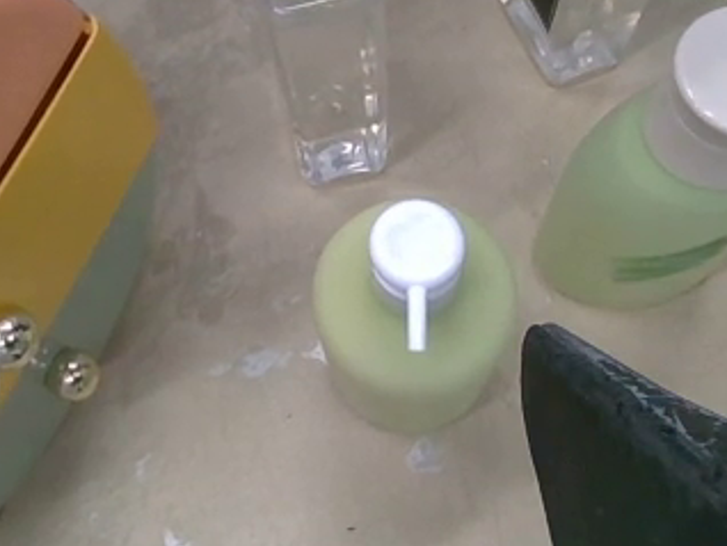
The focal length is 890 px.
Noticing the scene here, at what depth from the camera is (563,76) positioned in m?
0.475

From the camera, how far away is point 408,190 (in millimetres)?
467

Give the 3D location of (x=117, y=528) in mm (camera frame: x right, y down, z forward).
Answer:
(-116, 120, 422)

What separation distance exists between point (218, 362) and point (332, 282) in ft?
0.439

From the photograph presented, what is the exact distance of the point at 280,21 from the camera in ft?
1.053

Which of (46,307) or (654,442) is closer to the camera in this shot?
(654,442)

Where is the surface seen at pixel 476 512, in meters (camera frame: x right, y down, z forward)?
(0.051, 0.109, 0.420)

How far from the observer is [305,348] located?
1.458 ft

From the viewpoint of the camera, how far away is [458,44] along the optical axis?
491 millimetres

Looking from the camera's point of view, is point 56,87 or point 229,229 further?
point 229,229

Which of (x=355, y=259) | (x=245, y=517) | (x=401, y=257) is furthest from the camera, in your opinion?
(x=245, y=517)

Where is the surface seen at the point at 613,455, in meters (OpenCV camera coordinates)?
(0.030, 0.022, 0.111)

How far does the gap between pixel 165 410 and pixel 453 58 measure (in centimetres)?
24.3

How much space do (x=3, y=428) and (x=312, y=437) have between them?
0.145 m

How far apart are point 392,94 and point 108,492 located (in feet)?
0.826

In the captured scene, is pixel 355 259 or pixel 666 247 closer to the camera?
pixel 355 259

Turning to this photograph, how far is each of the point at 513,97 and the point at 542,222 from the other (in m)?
0.089

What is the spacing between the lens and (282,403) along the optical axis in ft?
1.434

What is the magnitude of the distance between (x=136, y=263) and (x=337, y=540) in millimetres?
158

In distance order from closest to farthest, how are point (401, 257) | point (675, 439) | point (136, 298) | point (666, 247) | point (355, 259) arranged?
1. point (675, 439)
2. point (401, 257)
3. point (355, 259)
4. point (666, 247)
5. point (136, 298)

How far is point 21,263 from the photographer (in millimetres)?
312

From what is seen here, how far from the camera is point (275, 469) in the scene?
42.8 centimetres

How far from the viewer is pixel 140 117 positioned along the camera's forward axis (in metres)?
0.353
